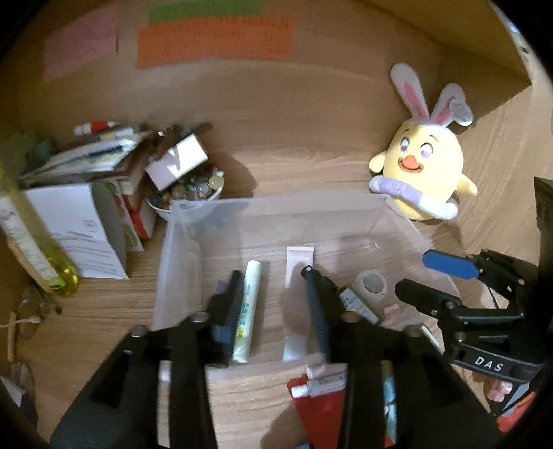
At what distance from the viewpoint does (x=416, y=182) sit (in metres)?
0.270

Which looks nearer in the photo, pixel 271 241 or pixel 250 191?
pixel 271 241

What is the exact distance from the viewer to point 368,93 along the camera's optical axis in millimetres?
283

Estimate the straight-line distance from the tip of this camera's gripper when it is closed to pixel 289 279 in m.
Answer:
0.097

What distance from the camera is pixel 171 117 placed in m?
0.241

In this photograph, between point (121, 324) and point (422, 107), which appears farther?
point (422, 107)

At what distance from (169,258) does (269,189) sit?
24.3cm

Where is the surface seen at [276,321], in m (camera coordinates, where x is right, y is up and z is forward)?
(0.000, -0.096, 0.194)

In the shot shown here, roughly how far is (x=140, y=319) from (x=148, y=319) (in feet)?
0.034

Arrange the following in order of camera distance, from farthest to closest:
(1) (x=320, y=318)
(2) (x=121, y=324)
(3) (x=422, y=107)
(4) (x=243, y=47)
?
(3) (x=422, y=107) > (4) (x=243, y=47) > (2) (x=121, y=324) > (1) (x=320, y=318)

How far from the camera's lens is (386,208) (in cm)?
25.0

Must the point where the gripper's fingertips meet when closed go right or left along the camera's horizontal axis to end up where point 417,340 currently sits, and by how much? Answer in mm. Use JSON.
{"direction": "right", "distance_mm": 56}

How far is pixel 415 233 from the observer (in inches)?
7.89

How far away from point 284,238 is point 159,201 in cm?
16.1

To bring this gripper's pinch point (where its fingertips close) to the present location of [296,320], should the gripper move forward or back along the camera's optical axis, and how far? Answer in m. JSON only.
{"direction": "forward", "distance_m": 0.063}

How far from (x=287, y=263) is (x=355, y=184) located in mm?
248

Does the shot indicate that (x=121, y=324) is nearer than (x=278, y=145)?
Yes

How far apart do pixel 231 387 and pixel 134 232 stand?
0.204 m

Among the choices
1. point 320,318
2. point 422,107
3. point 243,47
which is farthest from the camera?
point 422,107

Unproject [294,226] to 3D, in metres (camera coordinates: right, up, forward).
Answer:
(0.022, -0.003, 0.249)

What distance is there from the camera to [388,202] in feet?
0.800

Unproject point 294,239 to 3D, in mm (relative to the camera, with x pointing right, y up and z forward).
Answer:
(24, -20, 265)

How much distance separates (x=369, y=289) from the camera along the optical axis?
0.207 meters

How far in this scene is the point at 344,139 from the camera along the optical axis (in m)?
0.338

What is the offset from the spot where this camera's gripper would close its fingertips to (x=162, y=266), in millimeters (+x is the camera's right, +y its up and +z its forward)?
(-84, 3, 9)

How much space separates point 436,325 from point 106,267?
16.10 inches

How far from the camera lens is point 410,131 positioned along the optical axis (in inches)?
10.82
